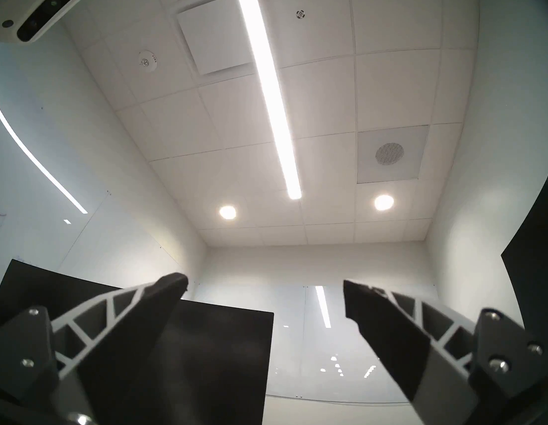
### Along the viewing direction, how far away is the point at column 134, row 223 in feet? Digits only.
7.7

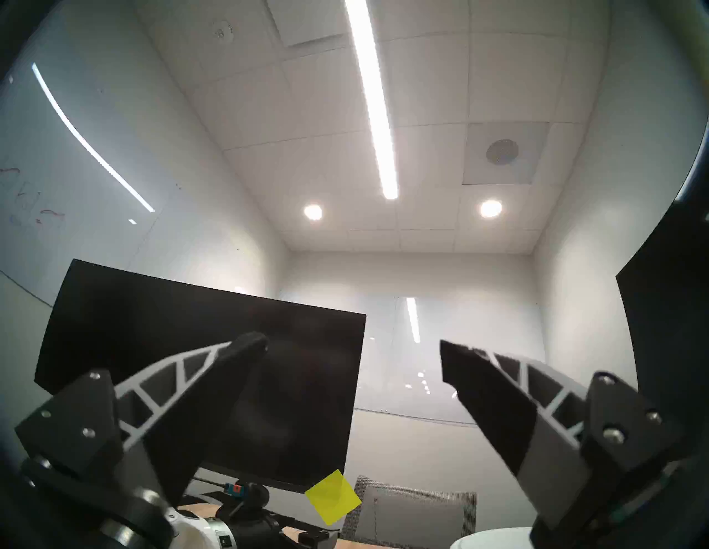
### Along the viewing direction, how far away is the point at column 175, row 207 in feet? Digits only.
6.6

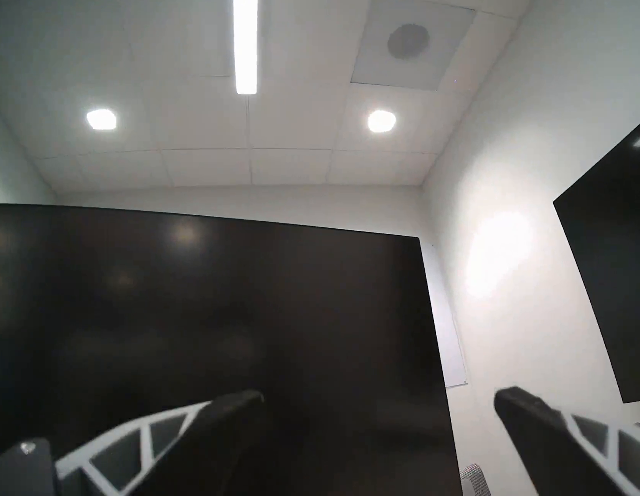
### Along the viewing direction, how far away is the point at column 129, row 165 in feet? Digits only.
9.5

